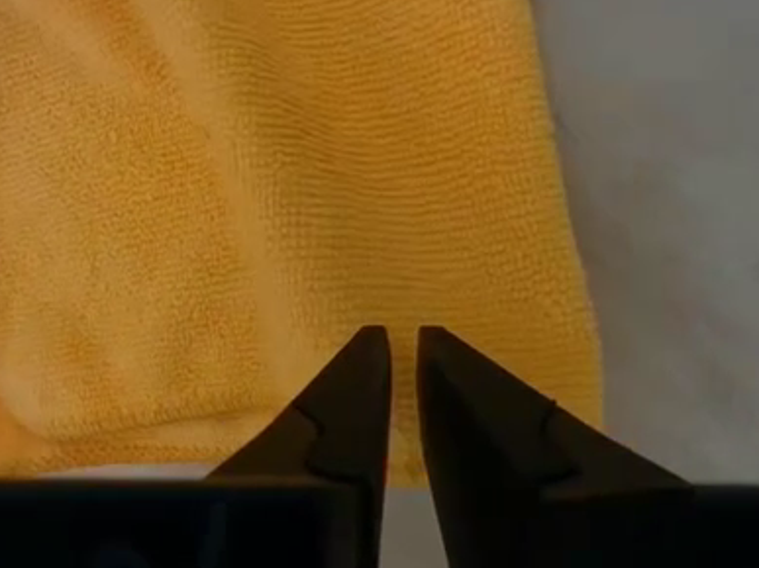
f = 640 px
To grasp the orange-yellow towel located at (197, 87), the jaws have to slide left.
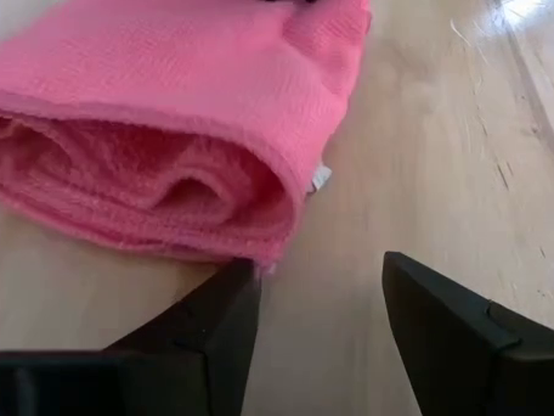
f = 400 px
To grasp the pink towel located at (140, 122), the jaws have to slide left.
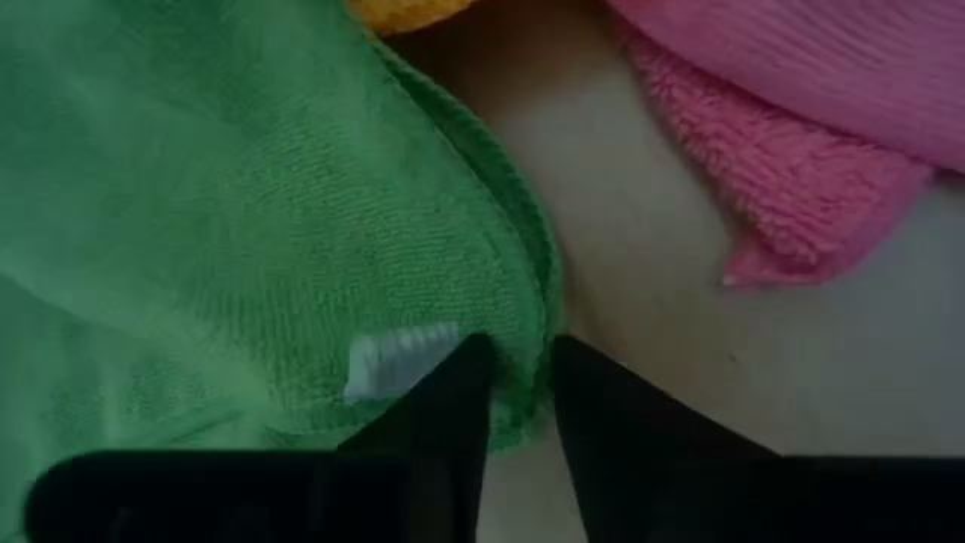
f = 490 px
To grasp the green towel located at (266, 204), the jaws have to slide left.
